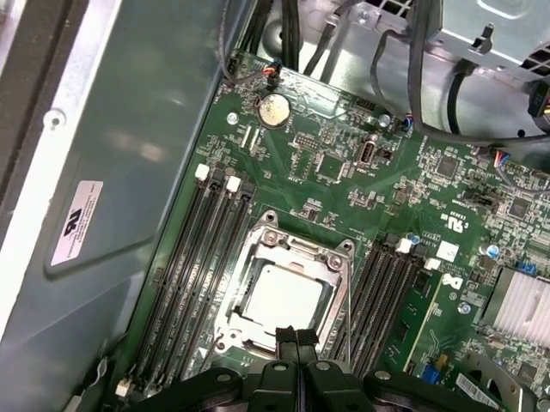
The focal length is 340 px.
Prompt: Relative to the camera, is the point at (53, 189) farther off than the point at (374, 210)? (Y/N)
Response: N.

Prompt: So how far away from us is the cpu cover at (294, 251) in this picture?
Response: 224 millimeters.

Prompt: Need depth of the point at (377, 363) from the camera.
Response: 232 millimeters.

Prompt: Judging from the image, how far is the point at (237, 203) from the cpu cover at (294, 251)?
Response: 48 millimeters.

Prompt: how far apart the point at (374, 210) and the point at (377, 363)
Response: 105 millimeters.

